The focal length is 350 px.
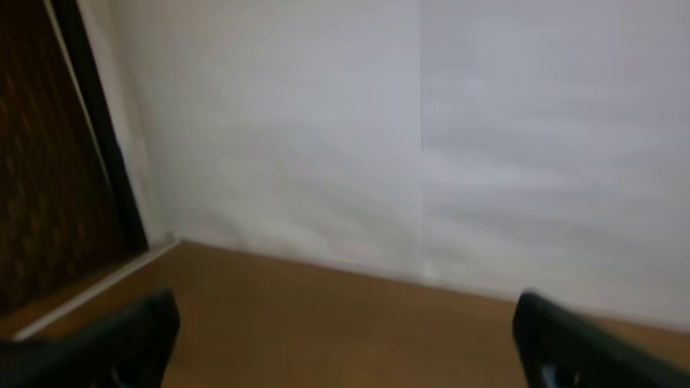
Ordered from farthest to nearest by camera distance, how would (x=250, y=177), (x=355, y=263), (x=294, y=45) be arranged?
(x=250, y=177) → (x=355, y=263) → (x=294, y=45)

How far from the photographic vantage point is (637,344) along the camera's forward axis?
1.733ft

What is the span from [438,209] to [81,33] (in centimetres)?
93.6

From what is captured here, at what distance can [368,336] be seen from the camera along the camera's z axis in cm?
60.1

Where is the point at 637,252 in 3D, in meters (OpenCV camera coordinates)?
(0.461, 0.086, 0.549)

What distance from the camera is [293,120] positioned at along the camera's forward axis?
76.6 cm

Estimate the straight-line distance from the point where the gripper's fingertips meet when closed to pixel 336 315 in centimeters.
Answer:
59.7

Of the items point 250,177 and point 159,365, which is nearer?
point 159,365

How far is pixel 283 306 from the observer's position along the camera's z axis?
0.71 meters

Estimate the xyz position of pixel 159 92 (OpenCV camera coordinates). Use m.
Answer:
(-0.490, -0.281, 0.934)

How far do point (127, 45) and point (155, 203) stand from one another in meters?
0.44

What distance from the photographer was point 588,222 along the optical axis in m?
0.57

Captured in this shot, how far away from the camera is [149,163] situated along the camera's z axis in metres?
1.04

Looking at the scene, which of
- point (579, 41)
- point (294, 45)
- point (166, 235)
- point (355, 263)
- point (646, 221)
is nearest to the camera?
point (579, 41)

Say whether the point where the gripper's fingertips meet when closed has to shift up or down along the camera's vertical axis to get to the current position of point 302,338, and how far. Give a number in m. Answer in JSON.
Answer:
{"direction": "down", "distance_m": 0.216}

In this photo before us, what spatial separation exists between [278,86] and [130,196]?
576 millimetres

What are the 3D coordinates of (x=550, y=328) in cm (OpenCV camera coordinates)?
(4.8, 3.0, 8.1)

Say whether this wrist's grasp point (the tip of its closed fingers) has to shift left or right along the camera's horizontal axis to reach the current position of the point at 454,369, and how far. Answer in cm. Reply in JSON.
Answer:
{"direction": "right", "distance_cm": 16.4}

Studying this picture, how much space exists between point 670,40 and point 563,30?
12.0cm

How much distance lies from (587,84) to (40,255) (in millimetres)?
1177

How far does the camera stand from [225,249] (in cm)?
98.0

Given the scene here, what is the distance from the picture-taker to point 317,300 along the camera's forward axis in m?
0.71

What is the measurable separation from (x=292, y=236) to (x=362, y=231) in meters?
0.20

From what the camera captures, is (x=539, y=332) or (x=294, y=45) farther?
(x=294, y=45)

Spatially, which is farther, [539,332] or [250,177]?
[250,177]

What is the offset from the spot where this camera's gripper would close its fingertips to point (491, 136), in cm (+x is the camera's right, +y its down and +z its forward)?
(24.7, -13.3, 48.9)

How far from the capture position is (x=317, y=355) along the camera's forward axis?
57.5 centimetres
